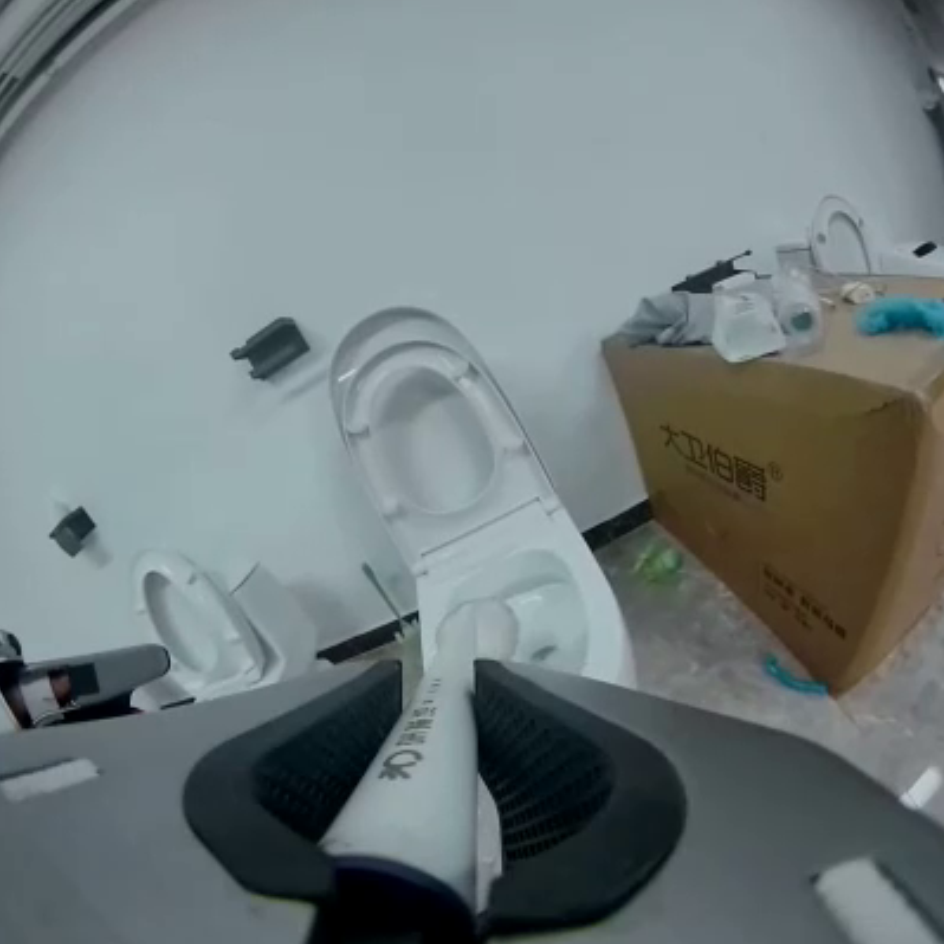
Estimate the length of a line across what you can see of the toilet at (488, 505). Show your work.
Physical size ≈ 37.4 cm
Endpoints: (395, 541), (549, 482)
Size in pixels = sqrt((549 - 395)^2 + (541 - 482)^2) = 165 px
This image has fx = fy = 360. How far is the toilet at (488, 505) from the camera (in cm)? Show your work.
Distance = focal length * physical size / size in pixels = 360 * 37.4 / 165 = 81.6 cm
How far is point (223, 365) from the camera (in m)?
0.916
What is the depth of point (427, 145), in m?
0.731
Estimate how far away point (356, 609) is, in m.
1.237
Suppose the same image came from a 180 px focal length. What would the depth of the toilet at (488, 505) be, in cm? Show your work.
Distance = focal length * physical size / size in pixels = 180 * 37.4 / 165 = 40.8 cm
